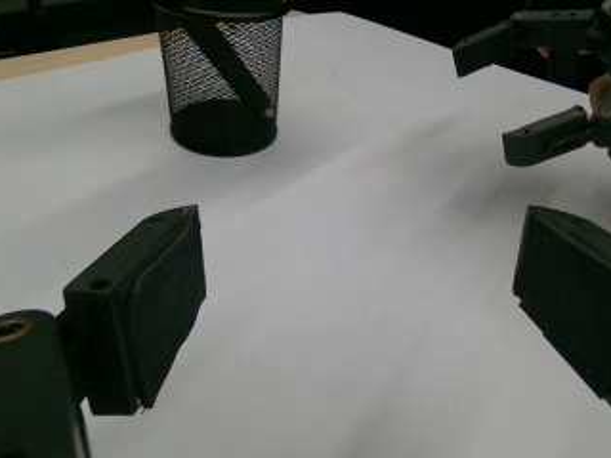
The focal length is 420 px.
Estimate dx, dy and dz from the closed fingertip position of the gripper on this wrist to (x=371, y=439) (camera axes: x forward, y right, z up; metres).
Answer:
(0.055, 0.009, -0.084)

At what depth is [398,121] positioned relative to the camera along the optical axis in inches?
15.08

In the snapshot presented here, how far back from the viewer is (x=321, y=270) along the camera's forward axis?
0.234 meters

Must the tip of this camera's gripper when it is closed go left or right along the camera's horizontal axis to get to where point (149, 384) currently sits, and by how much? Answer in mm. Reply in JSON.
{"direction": "left", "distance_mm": 46}

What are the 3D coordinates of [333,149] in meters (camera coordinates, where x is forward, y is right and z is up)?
(0.332, 0.023, 0.064)

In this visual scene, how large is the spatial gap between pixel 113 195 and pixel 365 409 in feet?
0.644

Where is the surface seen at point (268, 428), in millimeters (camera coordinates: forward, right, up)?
(167, -15, -80)

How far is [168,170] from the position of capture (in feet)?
0.952

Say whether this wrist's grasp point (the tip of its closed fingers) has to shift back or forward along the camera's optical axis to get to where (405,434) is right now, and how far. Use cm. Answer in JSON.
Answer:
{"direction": "forward", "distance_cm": 5.8}

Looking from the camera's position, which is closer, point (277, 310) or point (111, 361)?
point (111, 361)

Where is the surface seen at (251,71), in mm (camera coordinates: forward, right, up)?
(273, -35, 103)

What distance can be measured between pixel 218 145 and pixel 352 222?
0.373 feet

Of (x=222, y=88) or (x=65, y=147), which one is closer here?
(x=222, y=88)

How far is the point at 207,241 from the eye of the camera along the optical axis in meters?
0.243

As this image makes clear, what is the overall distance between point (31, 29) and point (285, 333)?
1.028 m

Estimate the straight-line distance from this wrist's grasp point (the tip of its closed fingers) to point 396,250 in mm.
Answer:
146

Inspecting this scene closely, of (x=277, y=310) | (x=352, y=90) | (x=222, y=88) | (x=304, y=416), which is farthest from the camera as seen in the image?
(x=352, y=90)

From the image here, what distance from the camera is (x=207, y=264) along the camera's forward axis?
0.230 m

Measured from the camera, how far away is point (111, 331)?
2.74 inches

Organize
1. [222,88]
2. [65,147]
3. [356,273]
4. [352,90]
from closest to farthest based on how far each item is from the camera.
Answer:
[356,273] → [222,88] → [65,147] → [352,90]

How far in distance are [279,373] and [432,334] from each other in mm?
80

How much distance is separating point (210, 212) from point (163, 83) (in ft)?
0.639

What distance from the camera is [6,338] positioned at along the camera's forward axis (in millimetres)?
65

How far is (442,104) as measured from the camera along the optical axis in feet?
1.390

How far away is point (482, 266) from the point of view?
247mm

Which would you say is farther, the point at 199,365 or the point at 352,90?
the point at 352,90

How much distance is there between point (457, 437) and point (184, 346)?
0.411 feet
